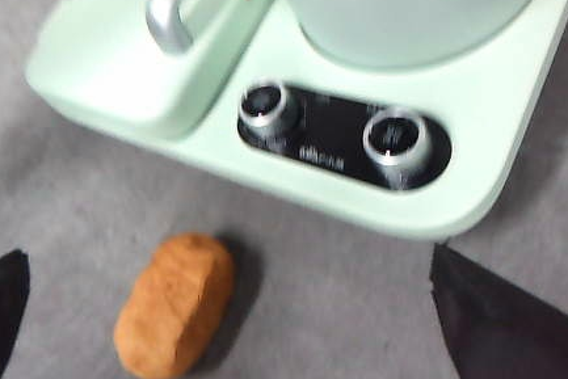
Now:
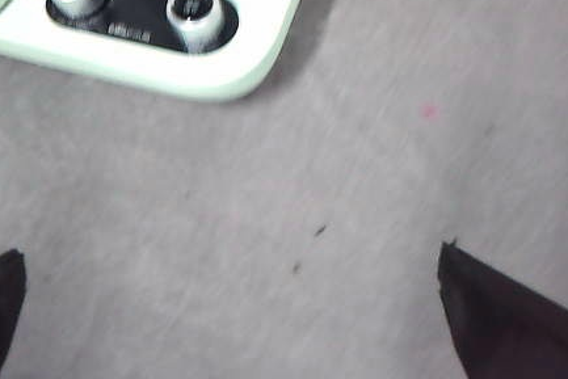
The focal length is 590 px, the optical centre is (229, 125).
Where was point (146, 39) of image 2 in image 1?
[339, 168]
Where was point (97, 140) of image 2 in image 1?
[287, 264]
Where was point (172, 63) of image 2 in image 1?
[369, 198]
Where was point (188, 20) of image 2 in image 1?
[387, 153]
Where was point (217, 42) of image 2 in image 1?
[424, 176]
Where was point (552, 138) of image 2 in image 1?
out of view
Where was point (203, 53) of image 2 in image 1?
[408, 189]
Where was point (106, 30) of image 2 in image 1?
[297, 154]
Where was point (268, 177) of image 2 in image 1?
hidden
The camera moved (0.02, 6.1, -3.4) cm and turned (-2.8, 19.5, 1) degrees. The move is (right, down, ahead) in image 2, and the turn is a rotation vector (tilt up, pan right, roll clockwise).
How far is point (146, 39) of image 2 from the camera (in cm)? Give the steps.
Same point in image 1: (339, 168)
Lens distortion: small
With the camera's turn undone = (339, 168) rotated by (2.8, -19.5, -1) degrees = (137, 139)
Disparity in y = 139 - 39 = 100 px
Pixels from centre = 139 - 125 = 14 px
Depth = (focal length * move down - pixels from centre * move ahead) / disparity = (590 * 6.1 - 14 * (-3.4)) / 100 = (3599 - (-47.6)) / 100 = 3646.6 / 100 = 36.5 cm
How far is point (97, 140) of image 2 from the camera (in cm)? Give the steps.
Same point in image 1: (287, 264)
Lens distortion: small
With the camera's turn undone = (287, 264) rotated by (2.8, -19.5, -1) degrees = (86, 237)
Disparity in y = 237 - 140 = 97 px
Pixels from centre = 237 - 125 = 112 px
Depth = (focal length * move down - pixels from centre * move ahead) / disparity = (590 * 6.1 - 112 * (-3.4)) / 97 = (3599 - (-380.8)) / 97 = 3979.8 / 97 = 41.0 cm
